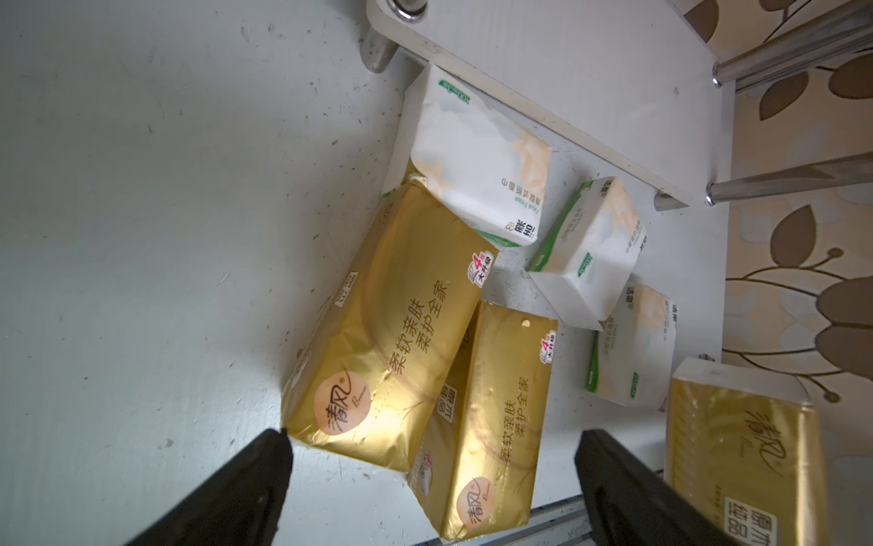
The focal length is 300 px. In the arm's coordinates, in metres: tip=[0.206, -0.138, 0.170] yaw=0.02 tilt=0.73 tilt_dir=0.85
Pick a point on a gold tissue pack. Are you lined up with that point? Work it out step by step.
Gold tissue pack: pixel (362, 389)
Where the gripper would land if lowered straight down: (355, 376)
Error right in the image ≈ 0.004 m
Error up in the image ≈ -0.008 m
Image right, in the arm's axes = (cos(yaw), sin(yaw)) = (cos(0.02), sin(0.02)) = (1.000, 0.020)
Image up, in the arm's axes = (-sin(yaw), cos(yaw)) = (-0.020, 1.000)
Move = error right × image right + error up × image up = 0.004 × (1.000, 0.020) + (-0.008) × (-0.020, 1.000) = (0.004, -0.008) m
Target = tip + move = (0.206, -0.138) + (0.004, -0.008) = (0.210, -0.146) m
Length of the move = √(0.004² + (-0.008)²) = 0.009 m
Lined up (within 0.02 m)? 0.009 < 0.02, so yes
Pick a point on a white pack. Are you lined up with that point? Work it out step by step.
White pack: pixel (480, 162)
Where the gripper would land if lowered straight down: (355, 376)
Error right in the image ≈ 0.099 m
Error up in the image ≈ 0.135 m
Image right, in the arm's axes = (cos(yaw), sin(yaw)) = (cos(0.02), sin(0.02)) = (1.000, 0.020)
Image up, in the arm's axes = (-sin(yaw), cos(yaw)) = (-0.020, 1.000)
Move = error right × image right + error up × image up = 0.099 × (1.000, 0.020) + 0.135 × (-0.020, 1.000) = (0.096, 0.137) m
Target = tip + move = (0.206, -0.138) + (0.096, 0.137) = (0.302, -0.001) m
Length of the move = √(0.096² + 0.137²) = 0.167 m
Lined up (within 0.02 m)? 0.167 ≥ 0.02, so no
